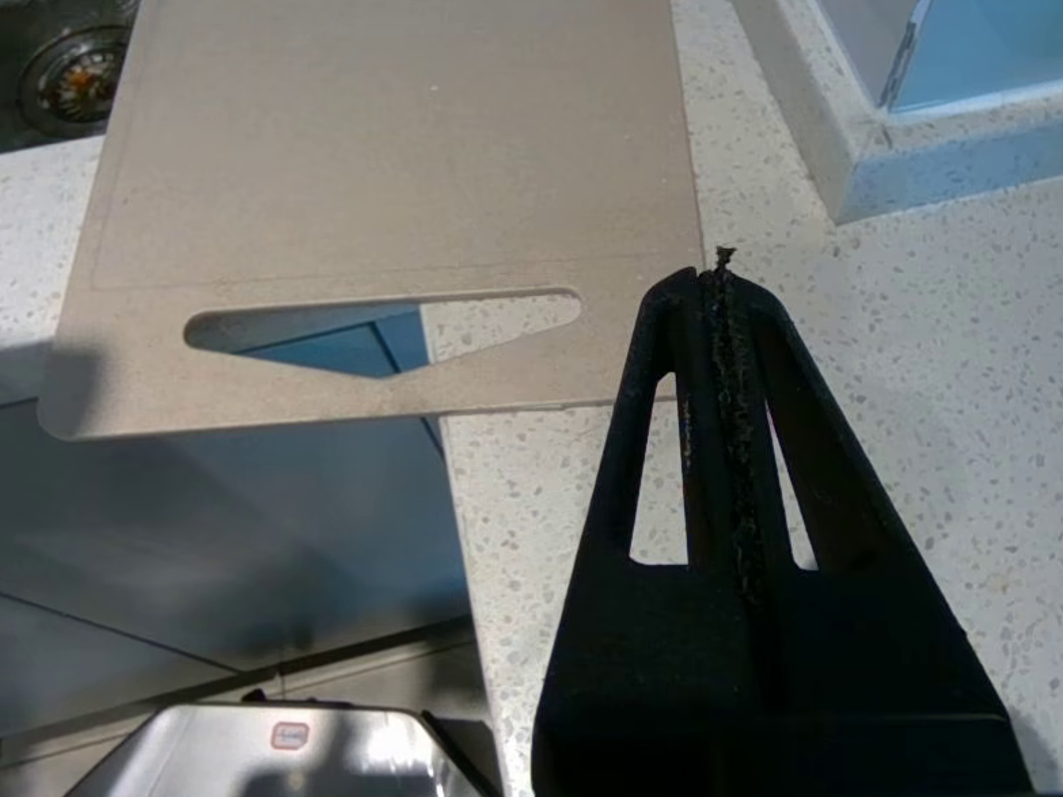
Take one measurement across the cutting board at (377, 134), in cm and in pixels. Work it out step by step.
Actual size: about 25.2 cm
Edge pixels: (107, 139), (684, 130)
Apparent size = sqrt((684 - 107)^2 + (139 - 130)^2) = 577 px
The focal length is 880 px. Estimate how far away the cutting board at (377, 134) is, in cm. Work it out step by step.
Depth = focal length * actual size / apparent size = 880 * 25.2 / 577 = 38.4 cm
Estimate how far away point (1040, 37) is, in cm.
31.2
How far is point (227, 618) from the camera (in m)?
0.771
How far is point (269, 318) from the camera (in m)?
0.338
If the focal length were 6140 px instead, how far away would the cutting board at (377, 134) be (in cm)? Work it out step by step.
Depth = focal length * actual size / apparent size = 6140 * 25.2 / 577 = 268.2 cm
